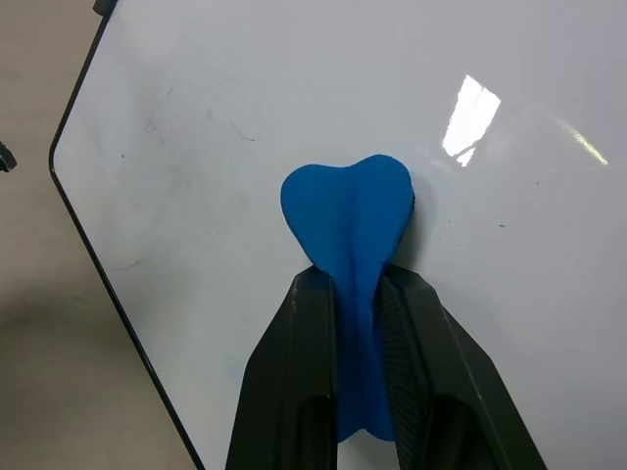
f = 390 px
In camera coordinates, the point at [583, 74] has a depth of 8.5 cm.
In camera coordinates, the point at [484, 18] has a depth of 9.4 cm.
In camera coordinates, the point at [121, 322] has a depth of 18.5 cm.
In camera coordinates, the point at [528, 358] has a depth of 9.1 cm.
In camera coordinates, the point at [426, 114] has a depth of 10.3 cm.
